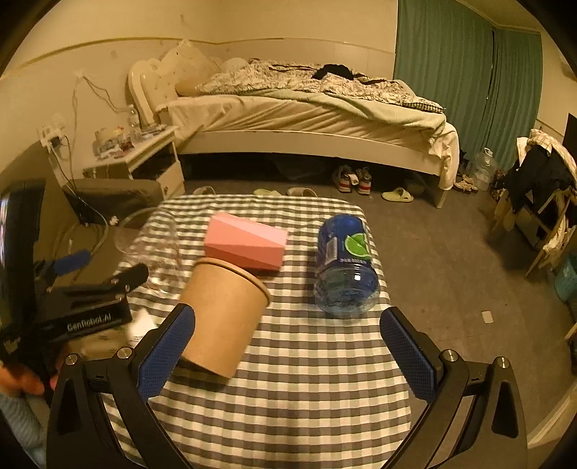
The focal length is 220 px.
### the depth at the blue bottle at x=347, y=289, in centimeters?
22

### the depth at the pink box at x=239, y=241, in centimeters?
25

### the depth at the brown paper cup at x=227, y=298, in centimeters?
17

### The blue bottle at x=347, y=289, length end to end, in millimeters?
122

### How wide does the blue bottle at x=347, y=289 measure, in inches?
2

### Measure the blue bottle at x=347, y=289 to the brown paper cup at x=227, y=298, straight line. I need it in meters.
0.12

